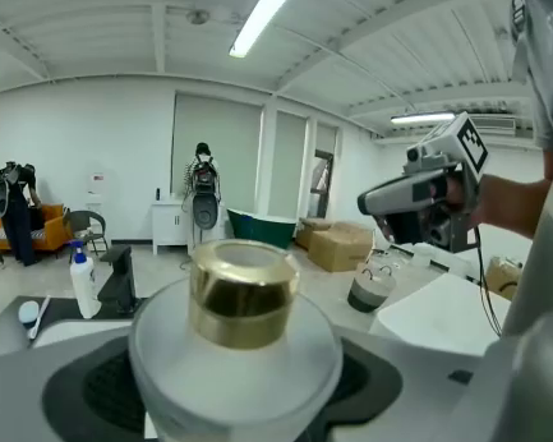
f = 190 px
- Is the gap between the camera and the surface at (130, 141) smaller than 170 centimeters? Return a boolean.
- False
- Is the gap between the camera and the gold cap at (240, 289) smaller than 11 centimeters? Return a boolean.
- True
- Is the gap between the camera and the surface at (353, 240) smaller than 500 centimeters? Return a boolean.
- True
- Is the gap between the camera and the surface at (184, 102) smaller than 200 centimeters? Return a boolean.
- False
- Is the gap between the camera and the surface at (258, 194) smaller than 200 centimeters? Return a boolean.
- False
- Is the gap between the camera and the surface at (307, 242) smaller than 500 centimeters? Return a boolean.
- True
